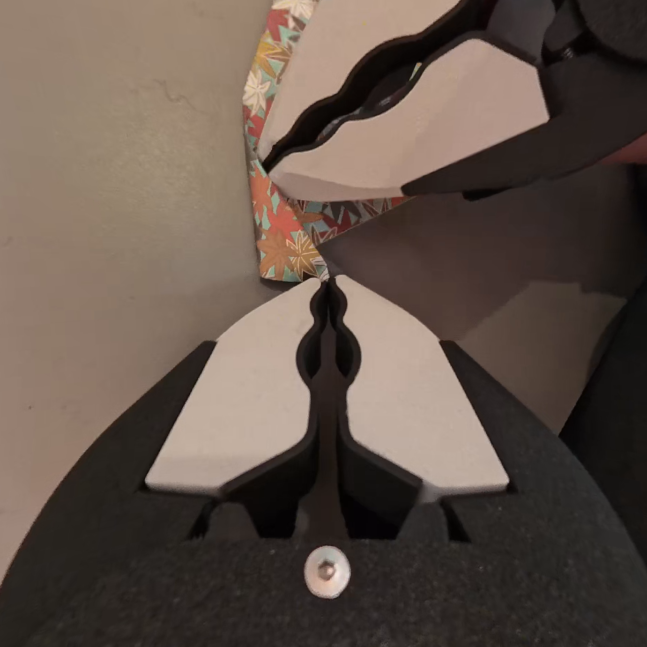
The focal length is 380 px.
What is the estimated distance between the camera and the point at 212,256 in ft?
0.453

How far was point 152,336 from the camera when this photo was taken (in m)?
0.131

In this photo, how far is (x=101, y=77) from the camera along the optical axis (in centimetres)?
12.8

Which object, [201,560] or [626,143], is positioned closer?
[201,560]

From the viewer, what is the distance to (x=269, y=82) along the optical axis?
144 millimetres

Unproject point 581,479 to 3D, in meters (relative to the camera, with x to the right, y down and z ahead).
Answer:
(0.044, 0.026, 0.064)

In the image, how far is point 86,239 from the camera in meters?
0.126

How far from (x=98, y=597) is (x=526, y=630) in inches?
2.04

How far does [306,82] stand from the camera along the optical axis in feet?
0.371

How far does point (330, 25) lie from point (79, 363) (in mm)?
129

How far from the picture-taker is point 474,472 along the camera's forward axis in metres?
0.065

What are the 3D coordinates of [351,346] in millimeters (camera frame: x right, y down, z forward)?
(7, 6, 95)

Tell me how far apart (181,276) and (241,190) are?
0.039m

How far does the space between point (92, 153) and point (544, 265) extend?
19.9 centimetres

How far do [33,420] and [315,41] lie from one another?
144 mm

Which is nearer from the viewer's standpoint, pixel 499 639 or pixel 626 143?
pixel 499 639

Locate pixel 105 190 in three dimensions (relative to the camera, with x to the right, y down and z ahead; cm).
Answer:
(-7.3, -4.5, 12.8)

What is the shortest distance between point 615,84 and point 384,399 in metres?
0.088

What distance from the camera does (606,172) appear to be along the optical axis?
20.2 cm

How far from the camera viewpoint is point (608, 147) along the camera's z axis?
0.086 m
